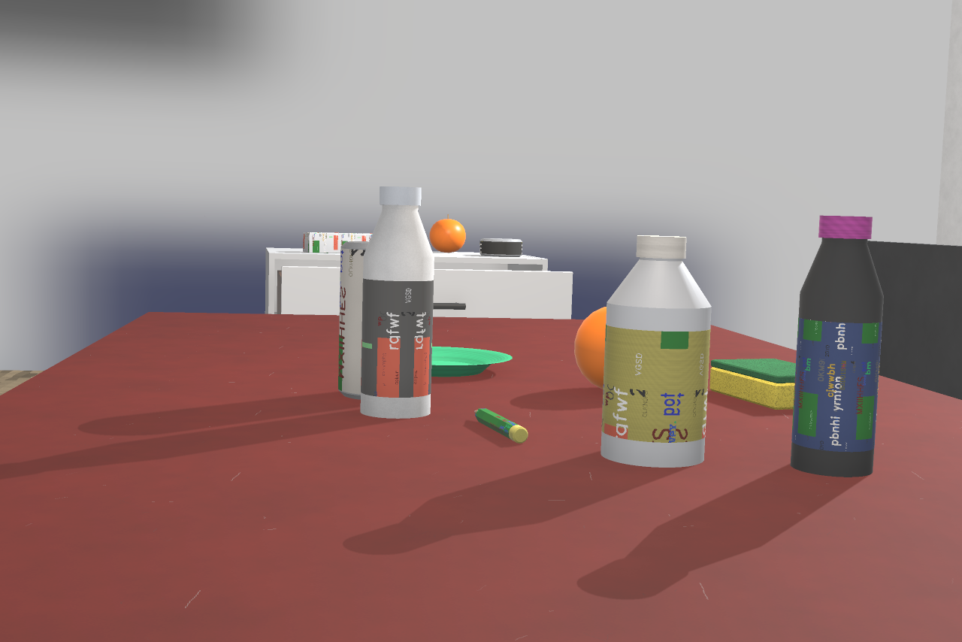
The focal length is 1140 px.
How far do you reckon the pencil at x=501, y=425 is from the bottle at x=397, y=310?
~11.6cm.

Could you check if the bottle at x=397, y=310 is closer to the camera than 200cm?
Yes.

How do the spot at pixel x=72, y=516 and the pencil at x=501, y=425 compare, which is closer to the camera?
The spot at pixel x=72, y=516.

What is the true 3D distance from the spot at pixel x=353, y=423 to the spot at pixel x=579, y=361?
~24.4cm.

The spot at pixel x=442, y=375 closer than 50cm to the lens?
No.

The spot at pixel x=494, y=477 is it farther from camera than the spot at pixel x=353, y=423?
No.

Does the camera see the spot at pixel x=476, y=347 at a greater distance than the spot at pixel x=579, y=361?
Yes.

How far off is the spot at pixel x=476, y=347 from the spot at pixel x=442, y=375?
~23.8cm.

